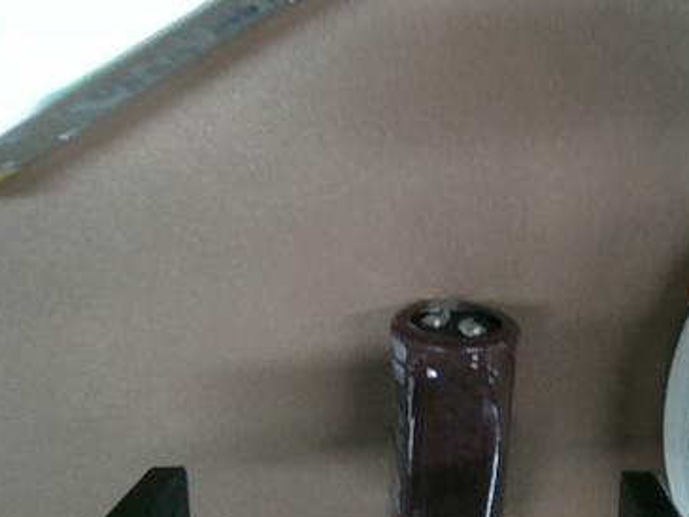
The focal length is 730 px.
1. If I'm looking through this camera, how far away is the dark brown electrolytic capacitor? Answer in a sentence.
Relative to the camera, the dark brown electrolytic capacitor sits at a depth of 16.4 cm.
